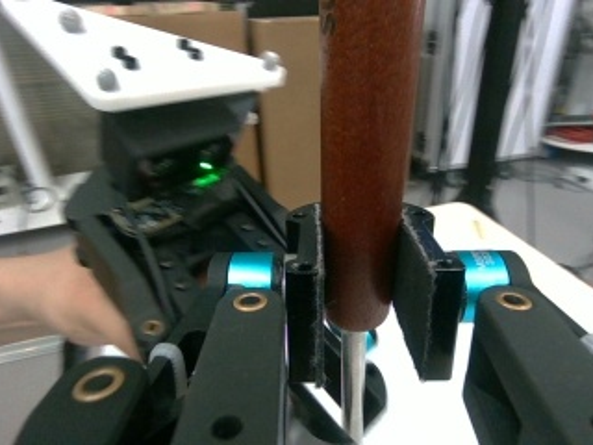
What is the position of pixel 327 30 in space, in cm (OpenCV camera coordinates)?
(0.6, -3.5, 7.3)

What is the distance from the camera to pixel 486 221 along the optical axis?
0.664m

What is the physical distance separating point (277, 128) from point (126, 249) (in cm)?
172.1

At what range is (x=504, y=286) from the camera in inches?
2.70

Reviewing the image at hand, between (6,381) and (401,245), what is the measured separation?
1.554m

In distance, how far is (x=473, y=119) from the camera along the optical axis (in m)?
1.350

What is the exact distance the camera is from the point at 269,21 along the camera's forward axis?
162.1 centimetres

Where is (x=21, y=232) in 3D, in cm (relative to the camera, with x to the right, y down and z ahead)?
(-133.4, 4.9, 201.0)

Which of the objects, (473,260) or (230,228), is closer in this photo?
(473,260)

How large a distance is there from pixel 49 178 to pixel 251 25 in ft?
4.645

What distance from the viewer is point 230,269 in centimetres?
7.8

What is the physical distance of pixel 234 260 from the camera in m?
0.081

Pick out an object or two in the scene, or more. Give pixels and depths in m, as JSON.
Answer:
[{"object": "dark wooden handle", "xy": [369, 158], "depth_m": 0.079}]

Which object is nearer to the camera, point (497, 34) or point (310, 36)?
point (497, 34)

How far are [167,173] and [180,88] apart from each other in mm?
32

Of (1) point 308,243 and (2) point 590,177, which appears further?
(2) point 590,177

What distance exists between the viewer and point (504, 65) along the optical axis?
1226mm

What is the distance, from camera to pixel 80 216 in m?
0.148
